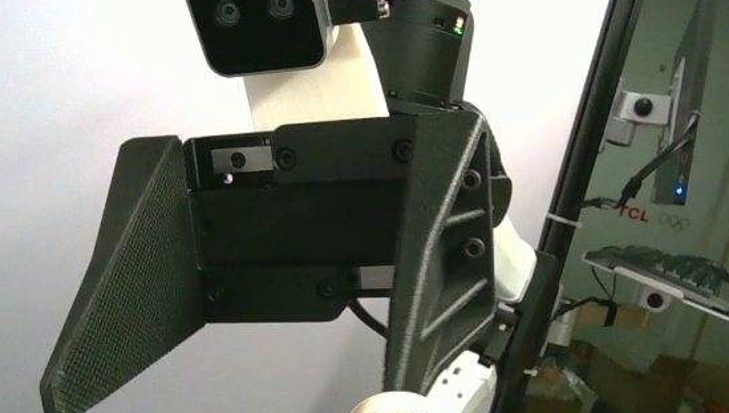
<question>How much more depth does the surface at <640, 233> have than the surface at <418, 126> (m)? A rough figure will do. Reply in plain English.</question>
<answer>Along the optical axis, the surface at <640, 233> lies beyond the surface at <418, 126> by 2.50 m.</answer>
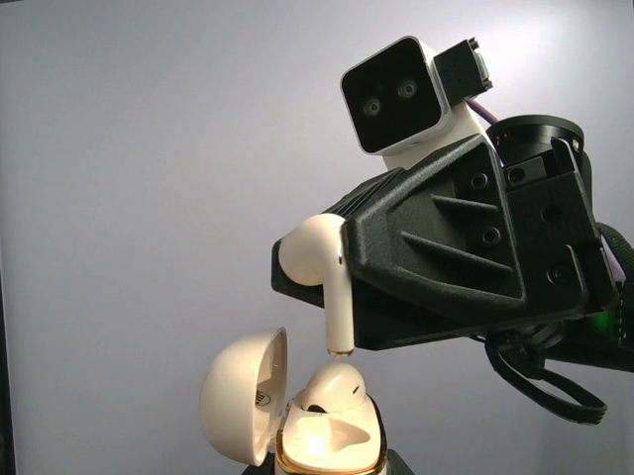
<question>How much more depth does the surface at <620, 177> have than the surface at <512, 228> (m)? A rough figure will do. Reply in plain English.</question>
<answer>Along the optical axis, the surface at <620, 177> lies beyond the surface at <512, 228> by 0.44 m.</answer>
